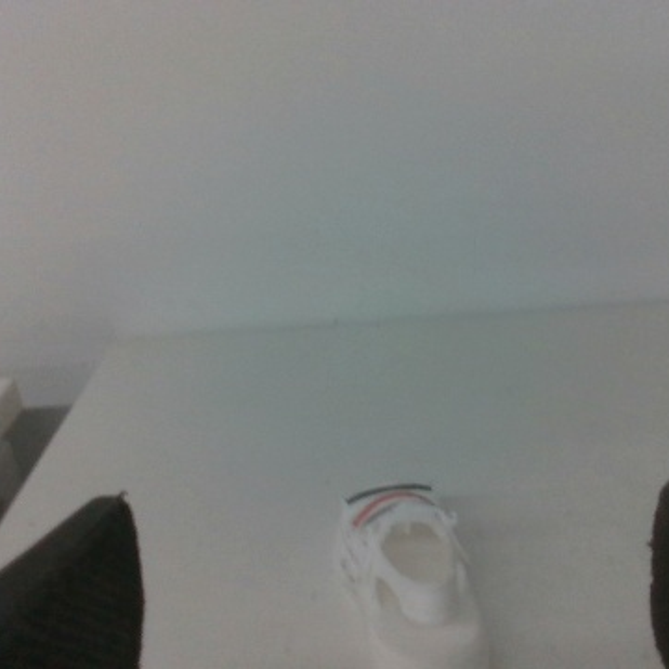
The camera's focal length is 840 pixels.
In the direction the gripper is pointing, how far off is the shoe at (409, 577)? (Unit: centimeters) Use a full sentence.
Looking down the gripper's axis, the fingertips are behind the shoe at (409, 577) by 18.1 cm.

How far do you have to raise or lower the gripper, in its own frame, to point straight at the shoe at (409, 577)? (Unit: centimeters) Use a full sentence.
The end-effector-frame vertical offset from the gripper line to the shoe at (409, 577) comes out to 14.7 cm down.

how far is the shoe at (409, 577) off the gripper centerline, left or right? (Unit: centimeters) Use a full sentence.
The TCP must translate sideways to align with the shoe at (409, 577), by 1.2 cm to the right.

